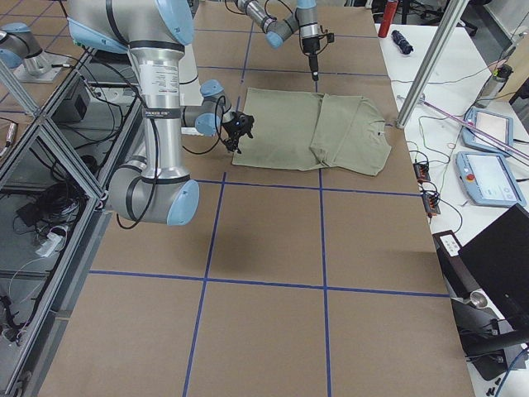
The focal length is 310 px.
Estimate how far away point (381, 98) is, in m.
1.571
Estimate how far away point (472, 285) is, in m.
1.042
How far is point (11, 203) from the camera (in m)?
2.057
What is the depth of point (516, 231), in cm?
79.2
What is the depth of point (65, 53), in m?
1.841
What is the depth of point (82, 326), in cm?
93.6
